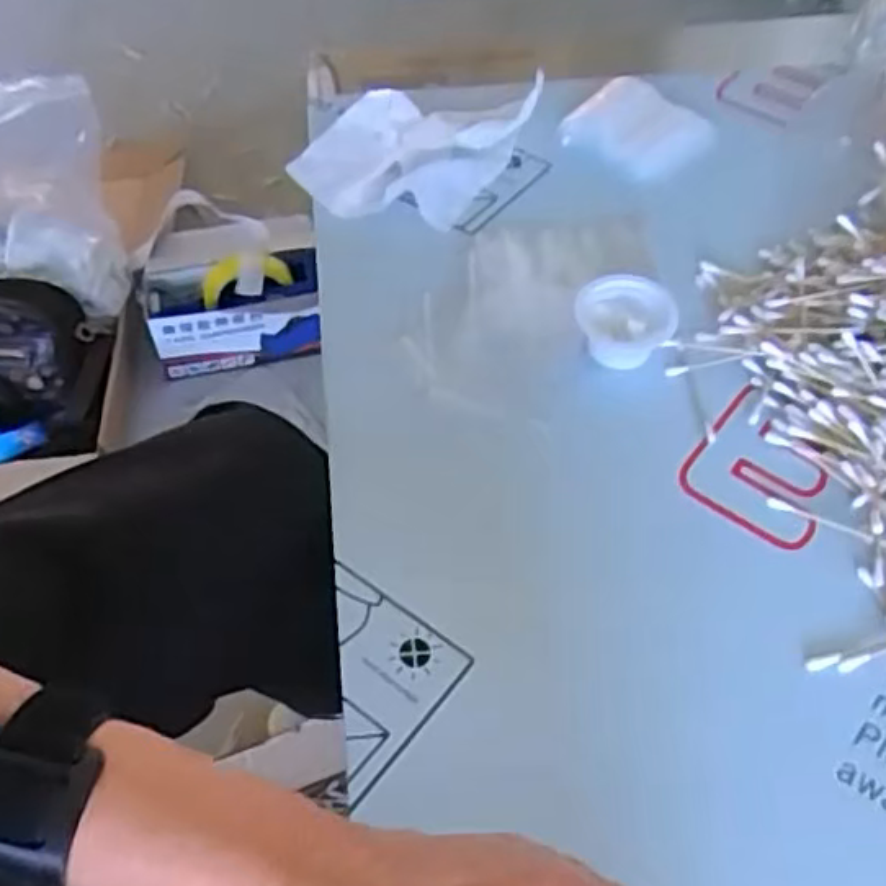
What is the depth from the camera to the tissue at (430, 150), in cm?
59.6
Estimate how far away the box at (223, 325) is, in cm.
110.4
